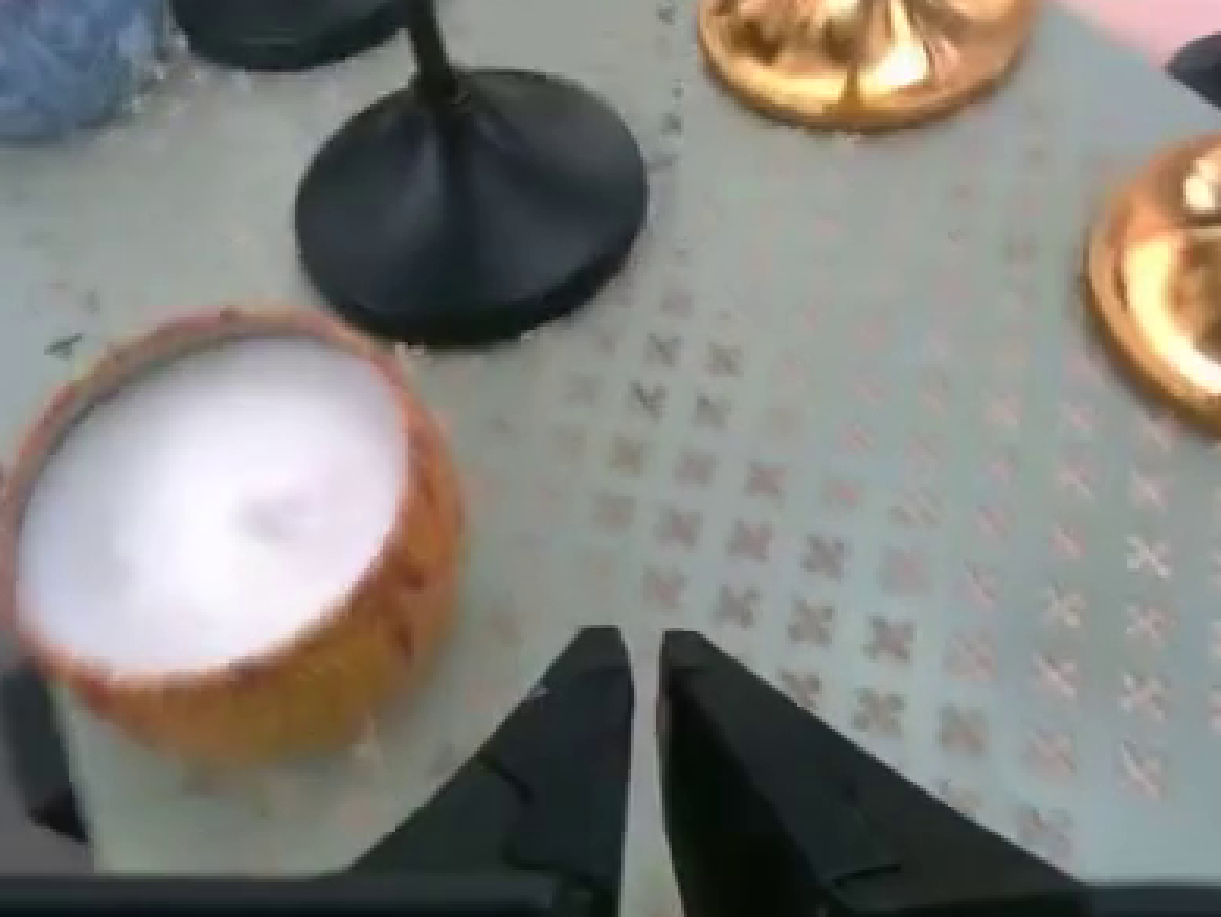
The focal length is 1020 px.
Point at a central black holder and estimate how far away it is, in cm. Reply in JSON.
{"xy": [472, 196], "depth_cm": 18.1}
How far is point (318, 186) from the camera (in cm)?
19.5
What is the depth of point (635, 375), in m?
0.176
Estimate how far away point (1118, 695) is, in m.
0.138
